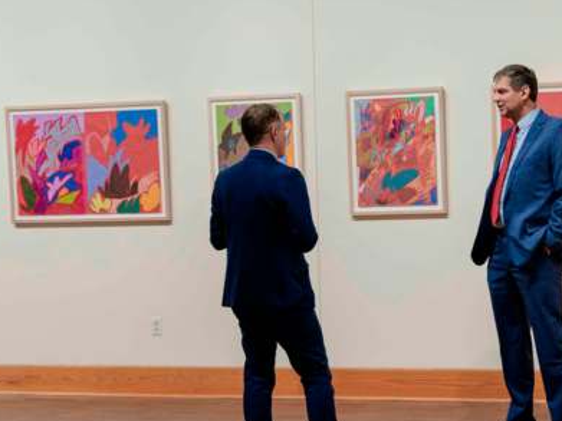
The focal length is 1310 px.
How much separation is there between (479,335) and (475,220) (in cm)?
73

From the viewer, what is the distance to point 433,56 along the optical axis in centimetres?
827

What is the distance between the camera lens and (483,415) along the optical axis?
7.62 m

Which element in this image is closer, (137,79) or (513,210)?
(513,210)

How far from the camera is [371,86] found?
27.5 feet

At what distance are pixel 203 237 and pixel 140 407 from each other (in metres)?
1.19

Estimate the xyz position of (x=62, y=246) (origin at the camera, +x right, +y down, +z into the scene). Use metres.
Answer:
(-1.49, 0.25, 9.13)

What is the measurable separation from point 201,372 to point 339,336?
984 millimetres

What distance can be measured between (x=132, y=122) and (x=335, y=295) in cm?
179

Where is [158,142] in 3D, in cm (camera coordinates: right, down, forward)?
(-81, -45, 882)

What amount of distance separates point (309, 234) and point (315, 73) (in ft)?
9.11

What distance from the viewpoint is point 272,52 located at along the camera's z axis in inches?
338

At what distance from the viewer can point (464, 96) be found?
8.21 meters

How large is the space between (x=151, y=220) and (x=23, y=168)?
100 cm

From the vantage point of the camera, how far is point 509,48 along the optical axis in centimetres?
810

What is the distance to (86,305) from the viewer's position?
9088mm

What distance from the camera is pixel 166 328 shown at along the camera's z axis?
8.90 metres

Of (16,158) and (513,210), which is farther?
(16,158)

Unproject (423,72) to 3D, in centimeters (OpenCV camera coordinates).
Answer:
(90, -88, 829)

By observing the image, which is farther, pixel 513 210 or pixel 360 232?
pixel 360 232

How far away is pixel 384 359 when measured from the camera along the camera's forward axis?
27.7ft
